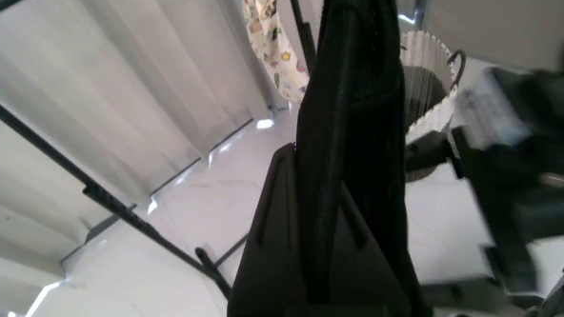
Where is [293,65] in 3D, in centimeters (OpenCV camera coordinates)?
(3.3, -26.0, 87.2)

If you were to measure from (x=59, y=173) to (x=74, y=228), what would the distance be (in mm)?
364

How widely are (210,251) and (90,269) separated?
25.60 inches

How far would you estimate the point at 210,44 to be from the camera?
142.8 cm

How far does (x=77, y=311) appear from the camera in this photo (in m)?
1.36

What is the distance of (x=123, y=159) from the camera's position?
1509mm

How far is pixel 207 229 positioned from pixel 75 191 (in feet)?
2.18

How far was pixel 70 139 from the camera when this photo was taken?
4.129 ft

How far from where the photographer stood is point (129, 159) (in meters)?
1.53

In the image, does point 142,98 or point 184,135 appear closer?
point 142,98

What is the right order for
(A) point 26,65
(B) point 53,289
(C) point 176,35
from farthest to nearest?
(B) point 53,289 > (C) point 176,35 > (A) point 26,65

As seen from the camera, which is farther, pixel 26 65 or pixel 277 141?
pixel 277 141

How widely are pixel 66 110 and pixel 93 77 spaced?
0.565 ft

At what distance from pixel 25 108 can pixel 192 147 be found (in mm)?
725

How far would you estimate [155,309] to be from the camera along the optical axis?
4.166 ft

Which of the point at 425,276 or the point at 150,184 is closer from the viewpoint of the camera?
the point at 425,276

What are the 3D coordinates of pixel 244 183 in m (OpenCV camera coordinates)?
(-0.191, 0.127, 1.574)

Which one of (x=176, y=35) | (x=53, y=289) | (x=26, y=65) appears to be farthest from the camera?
(x=53, y=289)

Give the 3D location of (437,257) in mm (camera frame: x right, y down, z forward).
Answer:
(559, 357, 1123)

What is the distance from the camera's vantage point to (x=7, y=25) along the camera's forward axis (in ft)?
3.11

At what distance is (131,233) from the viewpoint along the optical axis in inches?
61.37

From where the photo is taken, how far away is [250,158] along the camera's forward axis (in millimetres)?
1669

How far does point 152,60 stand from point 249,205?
2.520 ft
